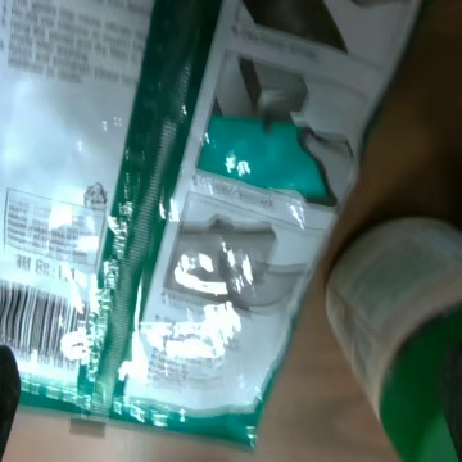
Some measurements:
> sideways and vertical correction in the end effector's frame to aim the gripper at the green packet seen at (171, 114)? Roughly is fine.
left: 2 centimetres, up: 5 centimetres
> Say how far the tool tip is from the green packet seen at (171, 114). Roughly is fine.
9 centimetres
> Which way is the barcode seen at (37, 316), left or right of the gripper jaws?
left
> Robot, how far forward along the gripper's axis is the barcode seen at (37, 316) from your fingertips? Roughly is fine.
6 centimetres
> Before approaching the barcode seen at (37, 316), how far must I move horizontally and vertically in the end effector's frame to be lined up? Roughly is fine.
left: 7 centimetres, down: 3 centimetres
